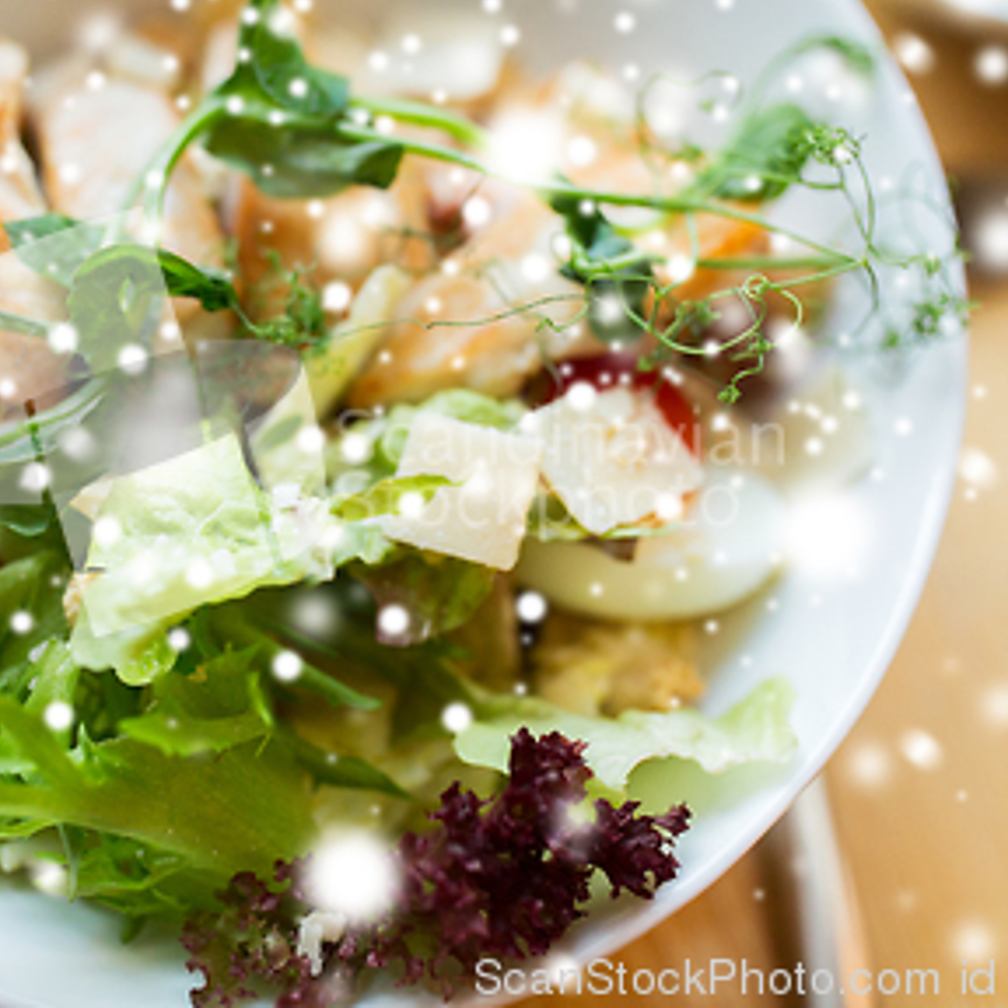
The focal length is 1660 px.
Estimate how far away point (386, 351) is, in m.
0.301
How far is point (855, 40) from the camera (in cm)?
28.2
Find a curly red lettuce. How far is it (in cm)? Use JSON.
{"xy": [446, 890], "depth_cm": 25.1}
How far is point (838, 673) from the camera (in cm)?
27.3
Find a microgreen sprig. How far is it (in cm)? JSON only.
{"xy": [603, 243], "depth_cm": 28.7}
